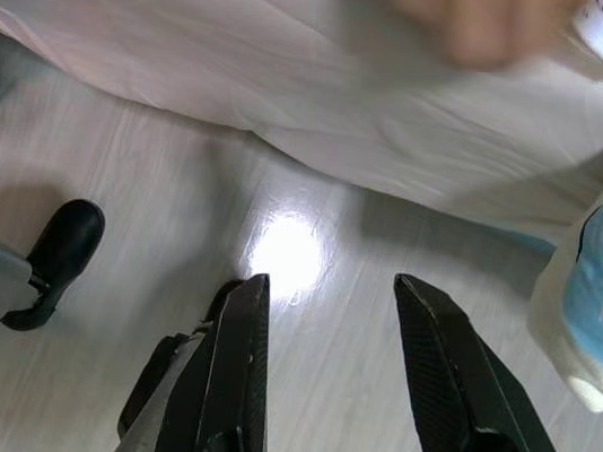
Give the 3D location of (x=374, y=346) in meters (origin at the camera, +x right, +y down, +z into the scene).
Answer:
(0.108, 0.180, 0.688)

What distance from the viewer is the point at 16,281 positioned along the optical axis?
0.463m

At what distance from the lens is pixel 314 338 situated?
67.8 cm

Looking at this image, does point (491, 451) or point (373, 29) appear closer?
point (491, 451)

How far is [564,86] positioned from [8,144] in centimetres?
65.7

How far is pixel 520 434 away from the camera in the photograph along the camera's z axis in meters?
0.067

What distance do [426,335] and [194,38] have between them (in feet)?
0.925

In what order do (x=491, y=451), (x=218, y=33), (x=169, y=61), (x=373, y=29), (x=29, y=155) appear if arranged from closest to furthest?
1. (x=491, y=451)
2. (x=373, y=29)
3. (x=218, y=33)
4. (x=169, y=61)
5. (x=29, y=155)

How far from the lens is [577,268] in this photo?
24.0 cm

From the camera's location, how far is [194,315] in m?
0.659

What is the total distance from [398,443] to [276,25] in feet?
2.141

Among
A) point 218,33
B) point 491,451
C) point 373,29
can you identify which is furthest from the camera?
point 218,33

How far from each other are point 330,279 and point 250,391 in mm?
602

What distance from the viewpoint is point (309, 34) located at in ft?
0.825

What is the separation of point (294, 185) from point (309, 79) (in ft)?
1.168

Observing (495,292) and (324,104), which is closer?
(324,104)

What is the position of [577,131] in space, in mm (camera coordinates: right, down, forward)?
(141, -48, 238)

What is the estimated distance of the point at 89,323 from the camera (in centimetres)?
64.6

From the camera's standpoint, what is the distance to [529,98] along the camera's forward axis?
23.1 cm

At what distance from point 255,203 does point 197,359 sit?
0.575 meters

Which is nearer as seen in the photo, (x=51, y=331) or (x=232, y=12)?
(x=232, y=12)

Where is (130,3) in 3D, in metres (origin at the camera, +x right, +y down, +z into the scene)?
(-0.110, -0.143, 0.296)

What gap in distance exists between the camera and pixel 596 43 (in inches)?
7.89
